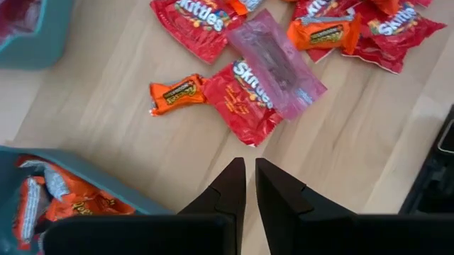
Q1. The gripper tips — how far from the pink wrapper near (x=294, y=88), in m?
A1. It's 0.159 meters.

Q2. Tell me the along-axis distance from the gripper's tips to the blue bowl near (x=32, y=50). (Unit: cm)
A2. 9.2 centimeters or so.

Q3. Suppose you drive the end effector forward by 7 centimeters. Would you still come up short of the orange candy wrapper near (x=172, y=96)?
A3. yep

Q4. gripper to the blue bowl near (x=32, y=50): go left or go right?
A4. Left, that's it.

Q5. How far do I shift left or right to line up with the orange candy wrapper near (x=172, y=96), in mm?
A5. 65 millimeters left, more or less.

